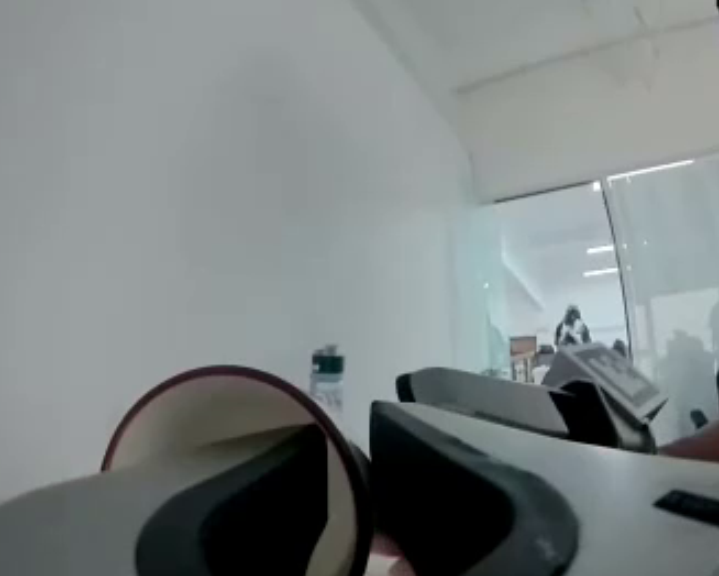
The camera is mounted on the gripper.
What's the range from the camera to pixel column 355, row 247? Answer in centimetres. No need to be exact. 97 centimetres.
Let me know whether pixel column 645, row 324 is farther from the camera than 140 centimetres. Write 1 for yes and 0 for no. 1
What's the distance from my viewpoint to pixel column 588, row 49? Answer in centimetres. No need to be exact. 186 centimetres.
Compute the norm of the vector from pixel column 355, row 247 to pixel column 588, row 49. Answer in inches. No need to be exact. 103 inches.
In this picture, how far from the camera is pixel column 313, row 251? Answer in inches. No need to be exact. 32 inches.
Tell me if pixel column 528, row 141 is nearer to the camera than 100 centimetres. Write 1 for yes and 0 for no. 0
